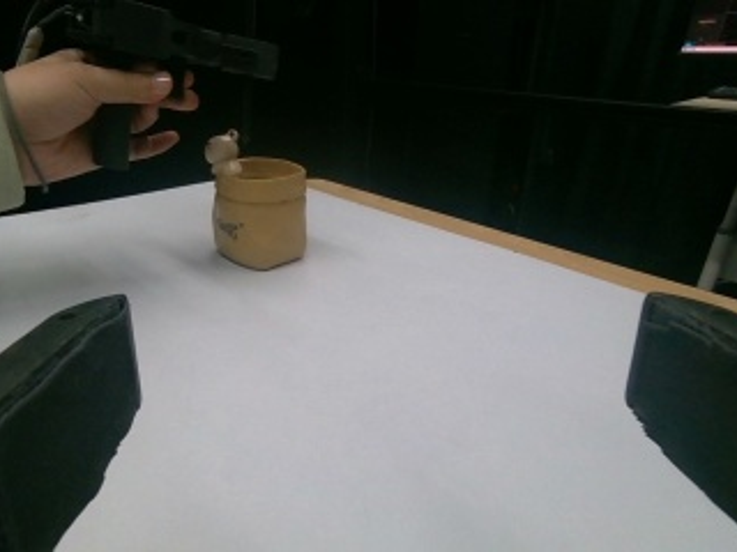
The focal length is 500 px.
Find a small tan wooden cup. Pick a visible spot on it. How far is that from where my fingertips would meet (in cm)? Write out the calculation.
Where the fingertips would meet: pixel (375, 305), depth ~ 11.2 cm
Small tan wooden cup: pixel (259, 198), depth ~ 38.8 cm
Ahead = object depth - fingertip depth = 38.8 - 11.2 = 27.6 cm
Right of the fingertips ~ -6.8 cm
Down from the fingertips ~ -6.6 cm
Distance = sqrt(ahead**2 + right**2 + down**2) = sqrt(27.6**2 + (-6.8)**2 + (-6.6)**2) = 29.2 cm
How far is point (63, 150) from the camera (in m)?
0.353
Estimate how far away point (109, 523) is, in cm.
19.5
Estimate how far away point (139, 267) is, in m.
0.412
